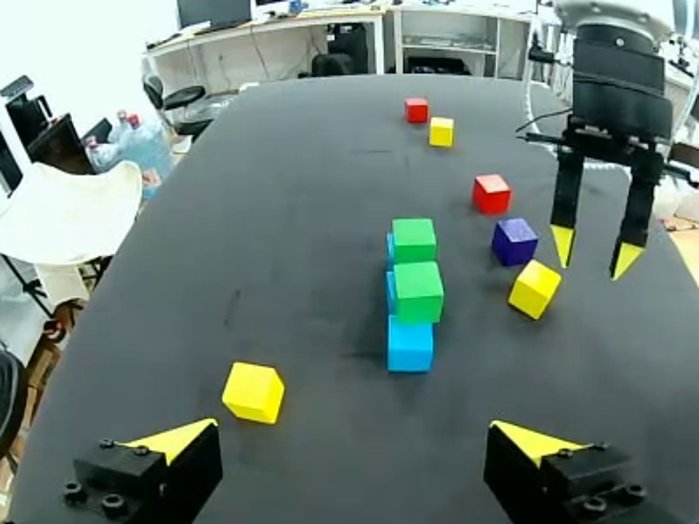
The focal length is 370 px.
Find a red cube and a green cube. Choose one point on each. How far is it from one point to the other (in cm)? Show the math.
Red cube: pixel (493, 191), depth ≈ 35.1 cm
Green cube: pixel (417, 288), depth ≈ 23.8 cm
Gap across the image ≈ 14.3 cm
Depth gap = 35.1 - 23.8 = 11.3 cm
Straight-line distance = sqrt(gap across the image^2 + depth gap^2) = sqrt(14.3^2 + 11.3^2) = 18.2 cm
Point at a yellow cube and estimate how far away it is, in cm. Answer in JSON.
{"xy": [535, 288], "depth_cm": 26.6}
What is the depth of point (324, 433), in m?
0.238
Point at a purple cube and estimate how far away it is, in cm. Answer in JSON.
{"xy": [515, 240], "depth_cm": 30.1}
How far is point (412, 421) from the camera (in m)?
0.239
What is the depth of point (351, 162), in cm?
46.0
